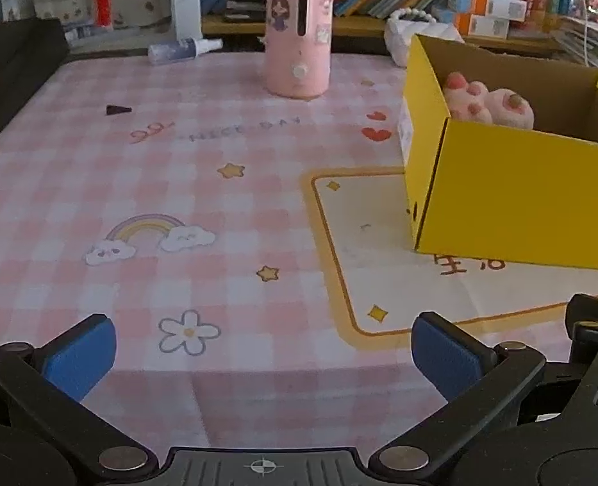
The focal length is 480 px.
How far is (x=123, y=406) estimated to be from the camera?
0.283 meters

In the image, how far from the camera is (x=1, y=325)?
0.288 m

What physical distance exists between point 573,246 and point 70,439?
0.389 metres

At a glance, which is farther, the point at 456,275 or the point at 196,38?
the point at 196,38

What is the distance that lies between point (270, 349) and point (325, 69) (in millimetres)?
405

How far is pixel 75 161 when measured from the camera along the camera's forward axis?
1.485 ft

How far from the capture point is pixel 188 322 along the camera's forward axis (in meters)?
0.310

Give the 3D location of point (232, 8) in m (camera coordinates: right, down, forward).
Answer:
(-0.106, -0.387, 0.722)

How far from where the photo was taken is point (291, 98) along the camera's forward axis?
58.8 centimetres

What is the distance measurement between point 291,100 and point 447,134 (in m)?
0.315

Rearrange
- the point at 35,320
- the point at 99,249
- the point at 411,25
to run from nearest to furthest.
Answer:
the point at 35,320
the point at 99,249
the point at 411,25

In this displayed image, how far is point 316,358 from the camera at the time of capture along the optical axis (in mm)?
295

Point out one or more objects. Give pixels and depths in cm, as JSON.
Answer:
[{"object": "pink checked tablecloth", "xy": [135, 209], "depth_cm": 39.7}, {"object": "yellow cardboard box", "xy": [546, 196], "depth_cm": 32.5}, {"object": "spray bottle", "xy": [183, 50], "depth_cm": 67.1}, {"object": "pink plush toy", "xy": [488, 100], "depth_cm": 44.2}]

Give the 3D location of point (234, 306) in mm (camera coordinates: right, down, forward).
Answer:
(-44, 44, 323)

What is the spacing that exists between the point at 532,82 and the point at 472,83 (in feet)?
0.260

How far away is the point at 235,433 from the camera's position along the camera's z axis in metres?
0.301

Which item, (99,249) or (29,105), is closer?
(99,249)

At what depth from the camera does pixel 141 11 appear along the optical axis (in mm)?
801
